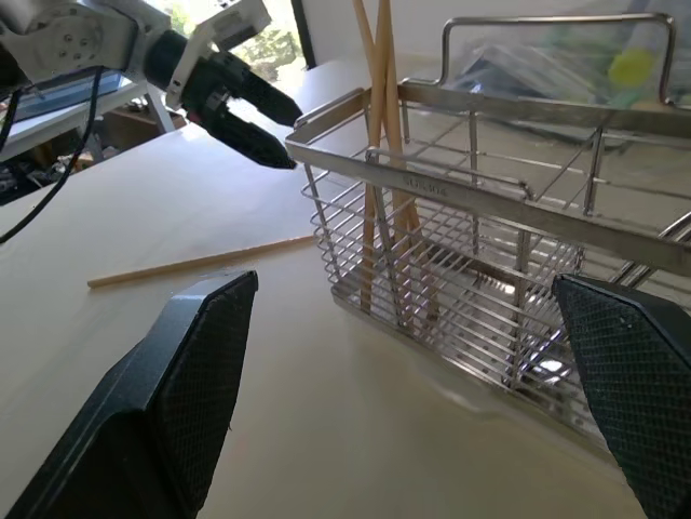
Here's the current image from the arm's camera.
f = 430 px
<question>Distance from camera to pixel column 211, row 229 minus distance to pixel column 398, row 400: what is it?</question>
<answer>Approximately 19.9 cm.</answer>
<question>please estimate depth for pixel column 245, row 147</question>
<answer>Approximately 37.0 cm.</answer>
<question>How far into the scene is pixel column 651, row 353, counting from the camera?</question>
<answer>Approximately 6.9 cm.</answer>
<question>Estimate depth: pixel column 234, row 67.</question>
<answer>Approximately 34.0 cm.</answer>
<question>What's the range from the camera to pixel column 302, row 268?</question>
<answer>Approximately 36.4 cm.</answer>
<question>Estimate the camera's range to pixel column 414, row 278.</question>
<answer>Approximately 25.7 cm.</answer>
